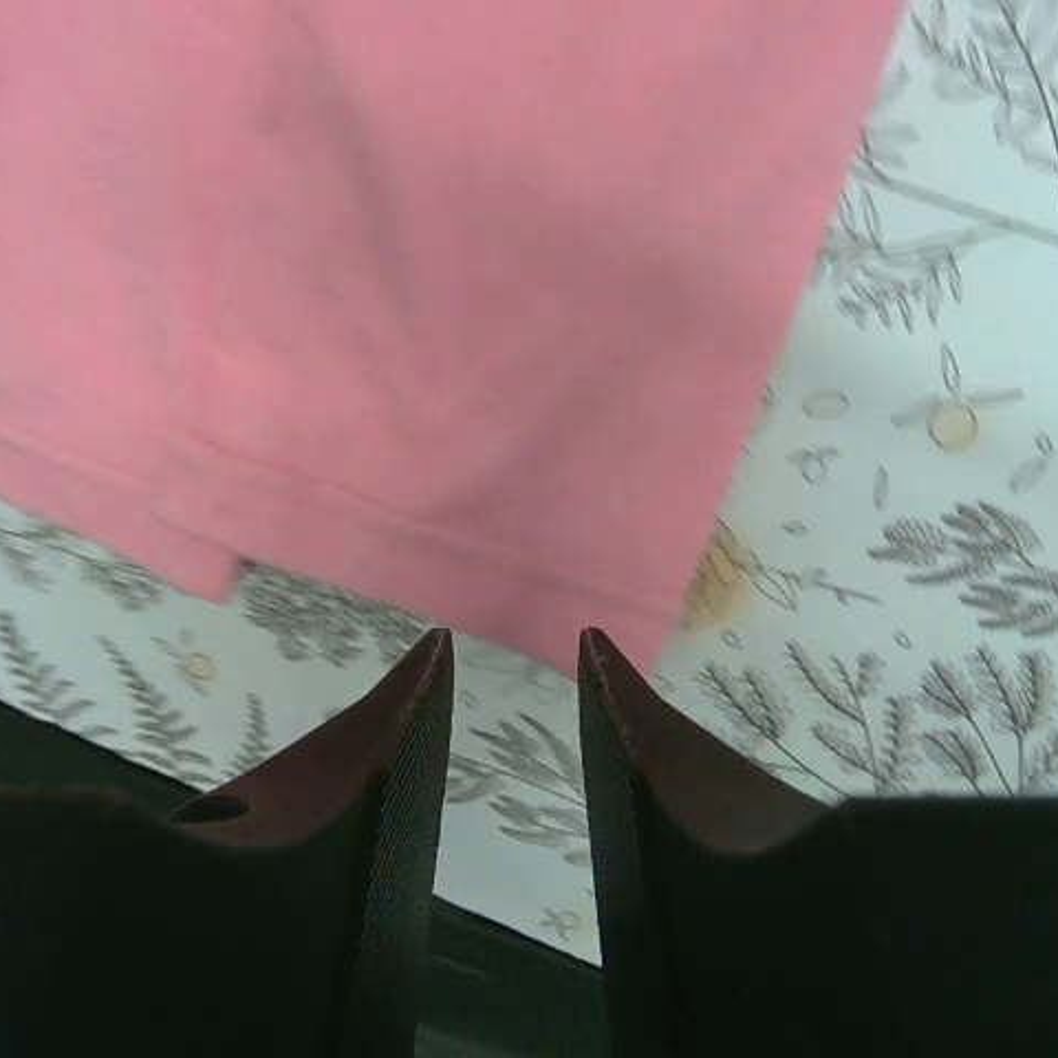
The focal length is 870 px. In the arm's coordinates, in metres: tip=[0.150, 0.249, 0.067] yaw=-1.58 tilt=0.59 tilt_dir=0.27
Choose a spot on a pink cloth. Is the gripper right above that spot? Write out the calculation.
Pink cloth: pixel (455, 265)
Spot straight below the gripper: (558, 553)
Gap right in the image ≈ -0.023 m
Gap up in the image ≈ 0.063 m
Image right, in the arm's axes = (cos(yaw), sin(yaw)) = (cos(-1.58), sin(-1.58)) = (-0.009, -1.000)
Image up, in the arm's axes = (-sin(yaw), cos(yaw)) = (1.000, -0.009)
Move = gap right × image right + gap up × image up = -0.023 × (-0.009, -1.000) + 0.063 × (1.000, -0.009) = (0.063, 0.022) m
Target = tip + move = (0.150, 0.249) + (0.063, 0.022) = (0.213, 0.271) m
Distance to move = √(0.063² + 0.022²) = 0.067 m
Lined up (within 0.02 m)? 0.067 ≥ 0.02, so no
